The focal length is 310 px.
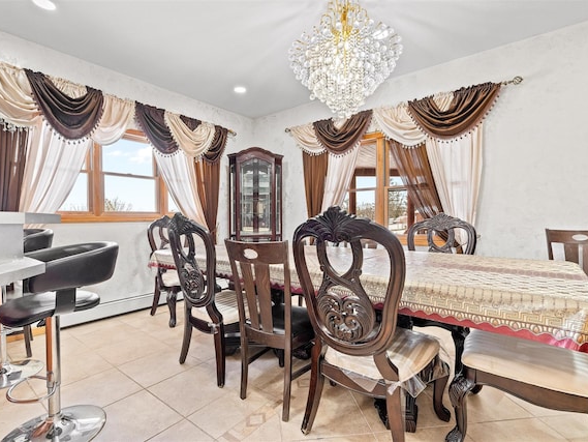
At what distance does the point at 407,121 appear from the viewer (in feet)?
11.0

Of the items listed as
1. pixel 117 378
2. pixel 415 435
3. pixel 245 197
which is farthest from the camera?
pixel 245 197

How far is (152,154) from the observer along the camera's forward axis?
3.72m

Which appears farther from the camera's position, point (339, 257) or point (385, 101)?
point (385, 101)

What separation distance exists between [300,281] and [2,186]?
2.69 metres

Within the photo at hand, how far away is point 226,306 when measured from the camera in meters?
2.04

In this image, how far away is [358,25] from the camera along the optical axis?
214cm

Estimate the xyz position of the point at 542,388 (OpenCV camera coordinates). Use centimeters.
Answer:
(93, 63, 119)

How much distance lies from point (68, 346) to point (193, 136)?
2.57 m

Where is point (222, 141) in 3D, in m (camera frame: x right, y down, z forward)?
(-1.00, -1.11, 4.24)

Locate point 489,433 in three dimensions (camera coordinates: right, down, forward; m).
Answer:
(0.94, 1.03, 1.52)

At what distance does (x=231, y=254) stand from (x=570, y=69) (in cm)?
320

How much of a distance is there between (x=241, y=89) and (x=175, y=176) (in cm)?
134

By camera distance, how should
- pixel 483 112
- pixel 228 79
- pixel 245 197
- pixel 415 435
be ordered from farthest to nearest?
pixel 245 197 > pixel 228 79 > pixel 483 112 > pixel 415 435

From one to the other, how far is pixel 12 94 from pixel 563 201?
4.68 m

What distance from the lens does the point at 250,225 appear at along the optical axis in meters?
4.35

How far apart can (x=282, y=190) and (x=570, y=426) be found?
3623 mm

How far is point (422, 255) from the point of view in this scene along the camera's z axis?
2.23 m

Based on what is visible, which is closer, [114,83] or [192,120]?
[114,83]

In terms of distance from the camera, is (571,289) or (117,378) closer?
(571,289)

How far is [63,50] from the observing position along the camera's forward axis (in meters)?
2.79

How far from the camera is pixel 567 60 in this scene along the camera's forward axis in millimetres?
2672

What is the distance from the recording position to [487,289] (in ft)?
3.97
